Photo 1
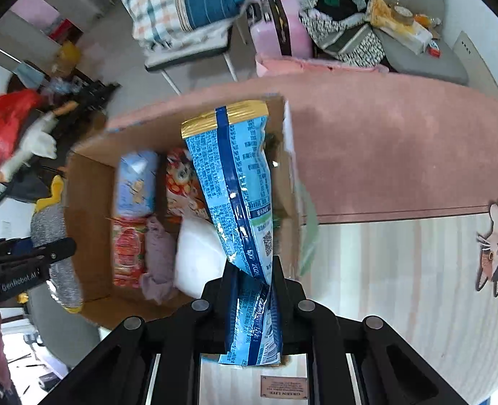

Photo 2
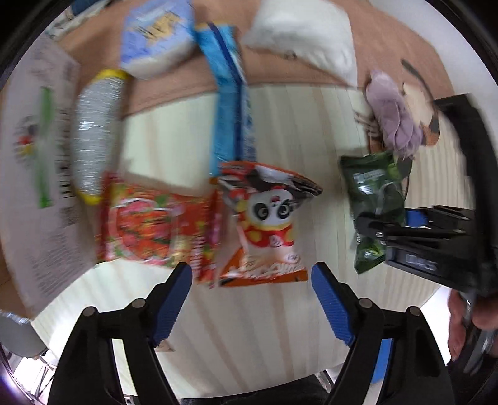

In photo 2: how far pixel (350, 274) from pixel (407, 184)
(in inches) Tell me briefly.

The estimated distance from pixel (407, 184) to pixel (350, 274) is 6.1 in.

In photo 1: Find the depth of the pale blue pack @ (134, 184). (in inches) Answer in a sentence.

Looking through the camera, the pale blue pack @ (134, 184) is about 11.2 in away.

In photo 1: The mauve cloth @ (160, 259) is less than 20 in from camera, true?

Yes

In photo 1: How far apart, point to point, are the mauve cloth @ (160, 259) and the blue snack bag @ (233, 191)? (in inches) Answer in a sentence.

A straight line from the mauve cloth @ (160, 259) to the blue snack bag @ (233, 191) would be 8.3 in long.

